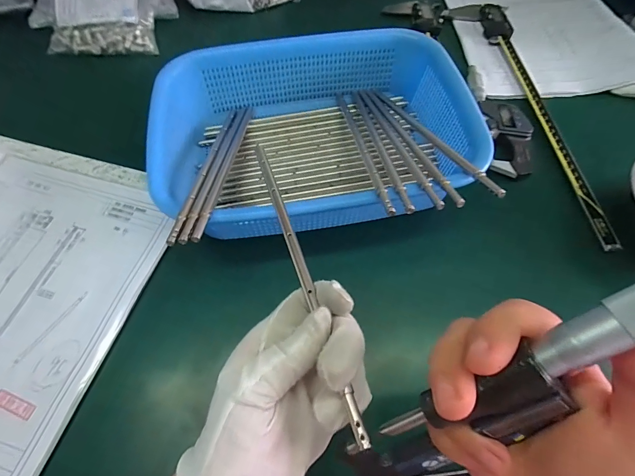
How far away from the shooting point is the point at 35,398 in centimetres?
26.7

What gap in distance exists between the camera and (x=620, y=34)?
44.1 cm

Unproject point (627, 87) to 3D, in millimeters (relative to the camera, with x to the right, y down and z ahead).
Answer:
(357, -174, 406)

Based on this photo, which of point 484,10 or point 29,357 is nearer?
point 29,357

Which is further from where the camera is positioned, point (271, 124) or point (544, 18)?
point (544, 18)

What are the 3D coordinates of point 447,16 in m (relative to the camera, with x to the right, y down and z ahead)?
(0.178, -0.303, 0.483)

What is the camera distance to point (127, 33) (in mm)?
448

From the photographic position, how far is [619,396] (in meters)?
0.138

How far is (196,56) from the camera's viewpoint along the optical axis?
0.359 m

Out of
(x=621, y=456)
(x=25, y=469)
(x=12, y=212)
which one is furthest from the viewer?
(x=12, y=212)

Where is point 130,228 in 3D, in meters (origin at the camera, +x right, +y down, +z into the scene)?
(-0.180, -0.010, 0.341)

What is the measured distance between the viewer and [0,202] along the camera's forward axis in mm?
351

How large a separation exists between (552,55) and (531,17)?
7.6 centimetres

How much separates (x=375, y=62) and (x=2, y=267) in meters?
0.423

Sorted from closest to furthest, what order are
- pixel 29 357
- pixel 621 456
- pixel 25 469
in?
pixel 621 456 → pixel 25 469 → pixel 29 357

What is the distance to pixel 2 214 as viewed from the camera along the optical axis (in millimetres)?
345

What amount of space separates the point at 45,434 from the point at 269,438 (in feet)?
0.663

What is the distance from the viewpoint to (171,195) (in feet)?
0.944

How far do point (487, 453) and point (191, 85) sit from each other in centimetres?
38.3

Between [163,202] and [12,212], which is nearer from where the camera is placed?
[163,202]

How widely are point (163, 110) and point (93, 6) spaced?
245mm

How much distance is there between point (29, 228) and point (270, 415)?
31.9cm

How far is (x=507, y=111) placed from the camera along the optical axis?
1.243 feet
